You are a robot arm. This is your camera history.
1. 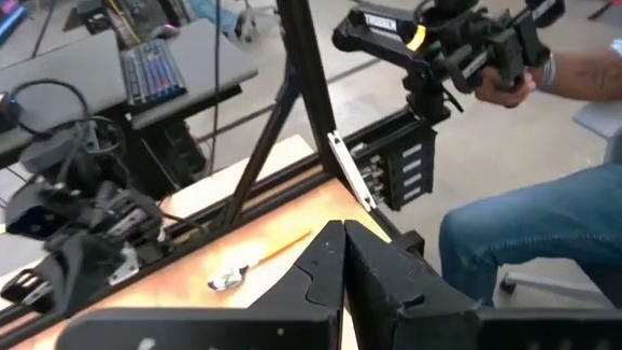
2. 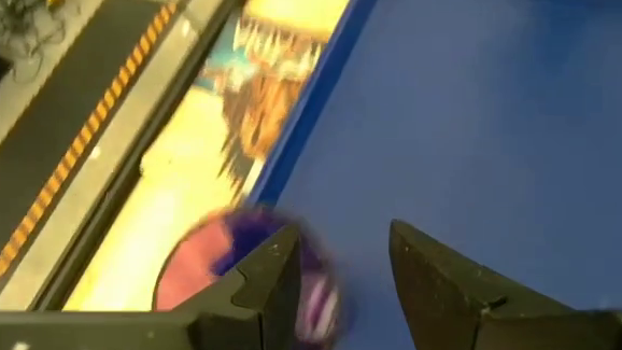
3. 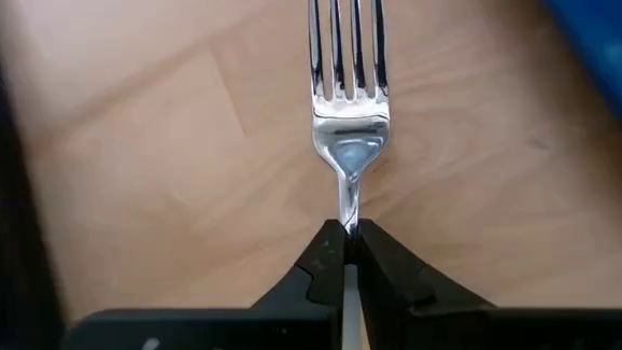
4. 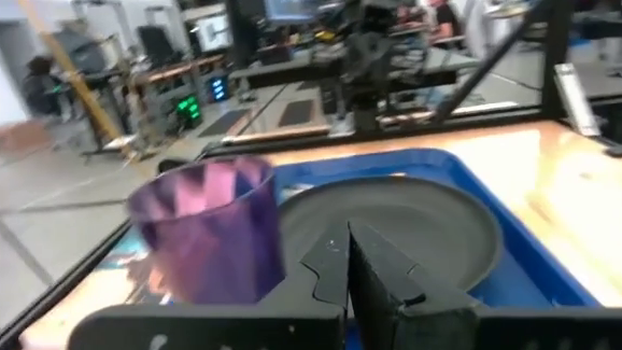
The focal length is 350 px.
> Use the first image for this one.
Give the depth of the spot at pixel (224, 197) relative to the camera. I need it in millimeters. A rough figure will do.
702
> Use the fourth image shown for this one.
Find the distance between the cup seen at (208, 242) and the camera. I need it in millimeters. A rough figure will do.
192
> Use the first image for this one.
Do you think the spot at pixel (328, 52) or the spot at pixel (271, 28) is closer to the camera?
spot at pixel (328, 52)
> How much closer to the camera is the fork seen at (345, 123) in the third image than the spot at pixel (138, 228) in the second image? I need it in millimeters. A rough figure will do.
248
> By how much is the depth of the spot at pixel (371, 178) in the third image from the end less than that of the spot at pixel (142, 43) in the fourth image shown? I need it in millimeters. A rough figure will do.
4885
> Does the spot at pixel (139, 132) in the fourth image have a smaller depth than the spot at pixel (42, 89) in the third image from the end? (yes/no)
no
